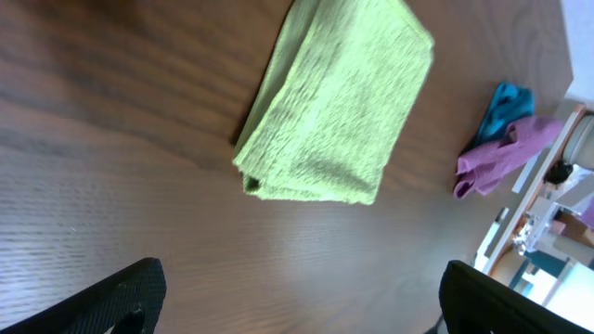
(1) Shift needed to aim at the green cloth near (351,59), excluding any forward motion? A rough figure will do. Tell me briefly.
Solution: Move 36 mm to the right and 47 mm up.
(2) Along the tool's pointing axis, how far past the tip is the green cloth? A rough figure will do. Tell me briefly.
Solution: Close to 150 mm.
